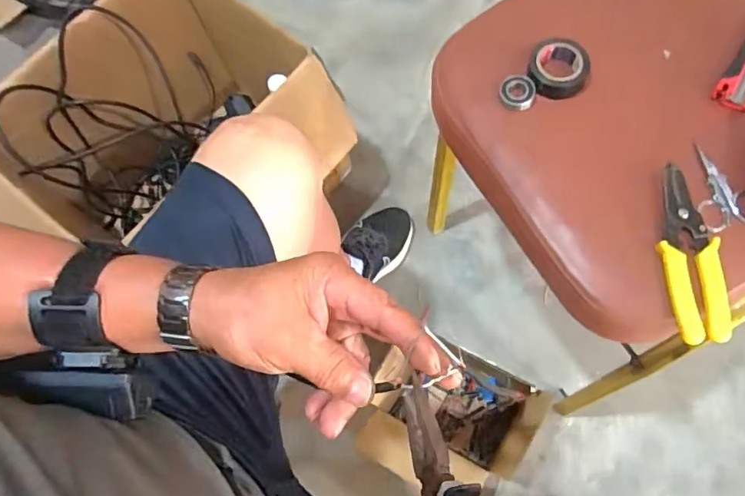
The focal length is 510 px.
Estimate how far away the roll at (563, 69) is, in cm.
50.0
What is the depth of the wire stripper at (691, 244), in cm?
44.8
